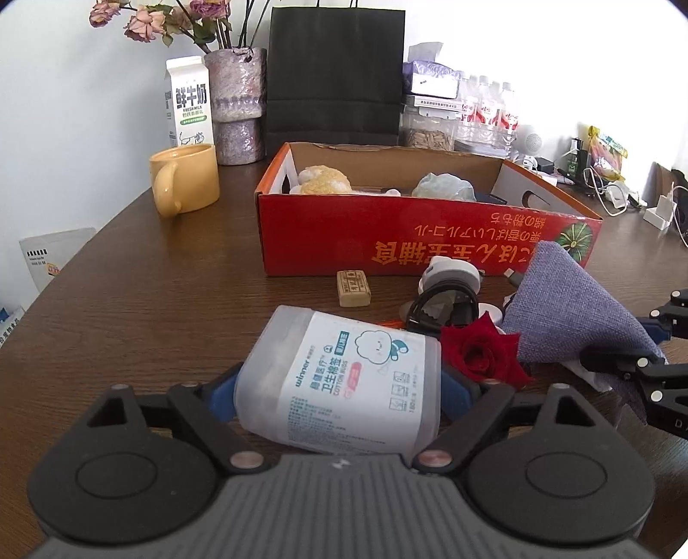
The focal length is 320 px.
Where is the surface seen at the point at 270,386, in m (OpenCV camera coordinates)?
(-0.027, 0.038, 0.116)

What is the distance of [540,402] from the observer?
0.264 feet

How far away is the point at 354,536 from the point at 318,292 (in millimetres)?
209

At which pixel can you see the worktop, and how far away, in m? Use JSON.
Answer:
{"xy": [150, 302], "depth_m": 0.227}

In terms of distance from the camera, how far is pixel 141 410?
0.078m

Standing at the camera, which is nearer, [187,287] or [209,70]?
[187,287]

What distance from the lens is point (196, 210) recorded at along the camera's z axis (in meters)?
0.383

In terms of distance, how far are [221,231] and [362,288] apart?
187 millimetres

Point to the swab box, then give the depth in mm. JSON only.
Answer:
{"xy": [344, 387], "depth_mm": 117}

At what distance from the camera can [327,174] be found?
301 mm

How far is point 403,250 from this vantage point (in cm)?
24.8

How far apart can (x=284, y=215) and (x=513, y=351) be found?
0.175 m

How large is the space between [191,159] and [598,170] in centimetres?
102.6

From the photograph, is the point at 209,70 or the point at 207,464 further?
the point at 209,70

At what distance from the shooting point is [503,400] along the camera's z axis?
8.2cm

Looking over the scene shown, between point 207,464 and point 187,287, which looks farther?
point 187,287

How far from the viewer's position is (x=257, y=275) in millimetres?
262

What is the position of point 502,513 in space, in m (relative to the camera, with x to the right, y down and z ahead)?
(0.027, 0.039, 0.039)

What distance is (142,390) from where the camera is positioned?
0.522 feet
